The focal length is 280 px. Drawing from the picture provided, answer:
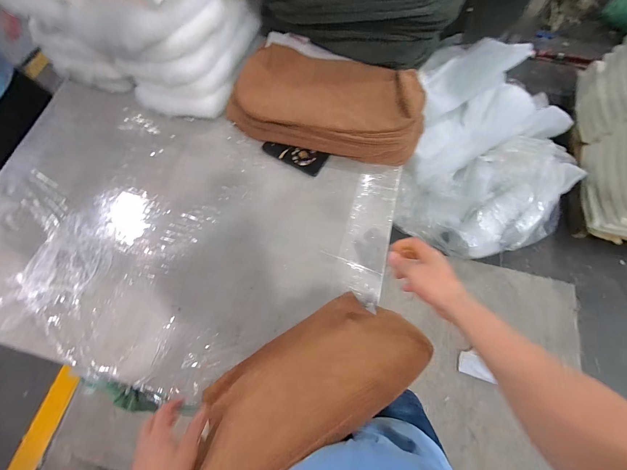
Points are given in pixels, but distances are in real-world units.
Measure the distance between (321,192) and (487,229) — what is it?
86.9 cm

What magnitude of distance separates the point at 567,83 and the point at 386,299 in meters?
1.611

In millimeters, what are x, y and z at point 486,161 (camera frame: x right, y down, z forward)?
(732, -312, 1177)

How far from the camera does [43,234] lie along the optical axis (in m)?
0.651

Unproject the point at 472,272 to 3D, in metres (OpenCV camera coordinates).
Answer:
(0.774, 0.182, 1.351)

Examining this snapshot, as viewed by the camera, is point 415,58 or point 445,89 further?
point 445,89

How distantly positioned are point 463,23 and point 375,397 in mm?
1537

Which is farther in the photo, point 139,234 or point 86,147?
point 86,147

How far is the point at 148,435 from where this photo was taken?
429 millimetres

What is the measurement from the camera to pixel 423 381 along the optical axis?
3.880 ft

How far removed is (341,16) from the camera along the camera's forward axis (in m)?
0.681

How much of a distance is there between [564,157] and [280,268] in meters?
1.392

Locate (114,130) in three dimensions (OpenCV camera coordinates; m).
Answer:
(-0.528, -0.278, 0.738)

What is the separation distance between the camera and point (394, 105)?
698 millimetres

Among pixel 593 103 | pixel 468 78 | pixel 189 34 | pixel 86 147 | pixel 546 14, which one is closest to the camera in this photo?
pixel 189 34

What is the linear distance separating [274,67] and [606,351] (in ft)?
5.729

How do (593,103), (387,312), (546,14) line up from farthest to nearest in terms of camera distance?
1. (546,14)
2. (593,103)
3. (387,312)

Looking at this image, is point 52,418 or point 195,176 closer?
point 195,176

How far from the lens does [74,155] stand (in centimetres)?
72.4

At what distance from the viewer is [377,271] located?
0.623 metres

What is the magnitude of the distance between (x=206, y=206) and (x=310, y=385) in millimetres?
465

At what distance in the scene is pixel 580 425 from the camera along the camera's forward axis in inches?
10.50

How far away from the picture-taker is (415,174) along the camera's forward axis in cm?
121.9
